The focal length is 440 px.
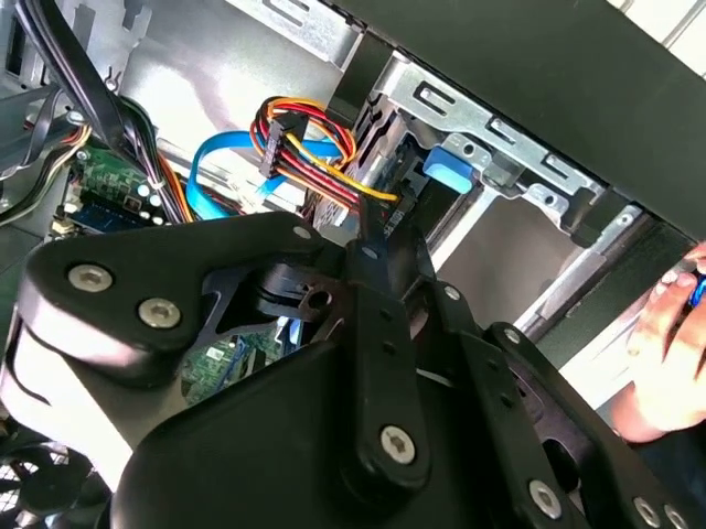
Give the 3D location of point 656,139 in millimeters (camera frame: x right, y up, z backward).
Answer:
(89, 36, -126)

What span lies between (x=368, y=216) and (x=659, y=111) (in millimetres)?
88

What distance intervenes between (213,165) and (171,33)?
0.273ft

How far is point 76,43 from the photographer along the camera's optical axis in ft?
0.511

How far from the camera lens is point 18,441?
1.063 feet

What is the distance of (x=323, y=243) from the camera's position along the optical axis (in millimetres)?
117

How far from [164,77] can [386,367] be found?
10.64 inches

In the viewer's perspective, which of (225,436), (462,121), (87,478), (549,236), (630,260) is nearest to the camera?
(225,436)

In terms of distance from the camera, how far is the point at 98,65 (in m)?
0.218

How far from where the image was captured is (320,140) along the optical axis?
0.662 ft

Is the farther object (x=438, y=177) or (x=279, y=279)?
(x=438, y=177)

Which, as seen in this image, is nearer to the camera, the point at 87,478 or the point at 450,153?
the point at 450,153

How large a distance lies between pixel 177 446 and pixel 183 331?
19 mm

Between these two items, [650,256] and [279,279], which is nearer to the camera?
[279,279]

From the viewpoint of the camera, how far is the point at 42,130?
8.30 inches

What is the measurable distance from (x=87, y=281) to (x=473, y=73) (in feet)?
0.341

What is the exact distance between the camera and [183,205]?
0.246 metres

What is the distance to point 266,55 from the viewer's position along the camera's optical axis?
0.889ft

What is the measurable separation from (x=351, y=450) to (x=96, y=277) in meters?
0.051

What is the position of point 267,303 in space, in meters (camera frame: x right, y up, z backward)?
(-0.022, -0.011, -0.112)

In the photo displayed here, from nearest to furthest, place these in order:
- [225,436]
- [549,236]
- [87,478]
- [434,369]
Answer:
[225,436], [434,369], [549,236], [87,478]

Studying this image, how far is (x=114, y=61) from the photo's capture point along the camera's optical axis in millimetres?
217

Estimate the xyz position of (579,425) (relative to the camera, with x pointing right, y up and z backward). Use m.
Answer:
(0.052, -0.038, -0.099)
